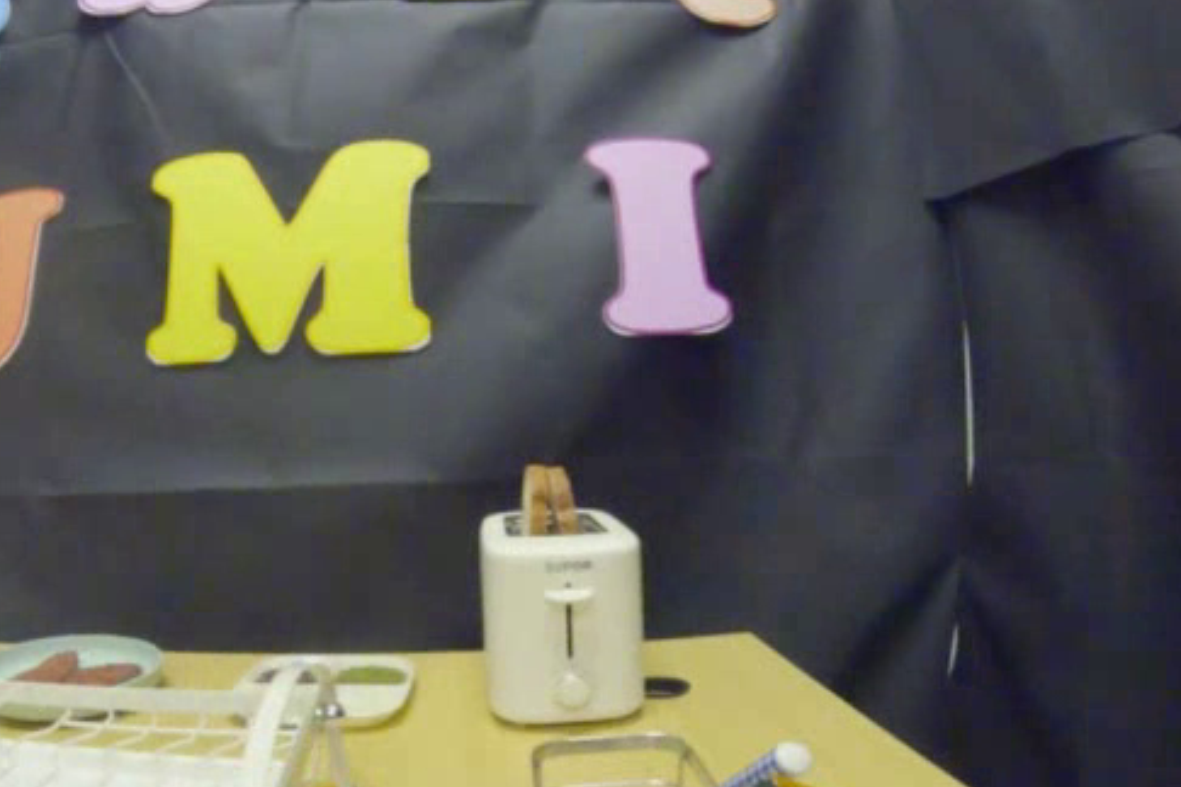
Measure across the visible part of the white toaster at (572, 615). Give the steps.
Actual size ≈ 12.1 cm
Edges: (485, 619), (642, 612)
Size in pixels = √((642 − 485)² + (619 − 612)²) = 157 px
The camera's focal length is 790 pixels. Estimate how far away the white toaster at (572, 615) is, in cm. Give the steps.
Depth = focal length × actual size / size in pixels = 790 × 12.1 / 157 = 60.9 cm
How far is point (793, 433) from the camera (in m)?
0.97
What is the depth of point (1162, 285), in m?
0.60
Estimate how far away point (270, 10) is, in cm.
82.7
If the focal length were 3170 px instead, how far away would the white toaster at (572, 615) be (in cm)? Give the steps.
Depth = focal length × actual size / size in pixels = 3170 × 12.1 / 157 = 244.3 cm
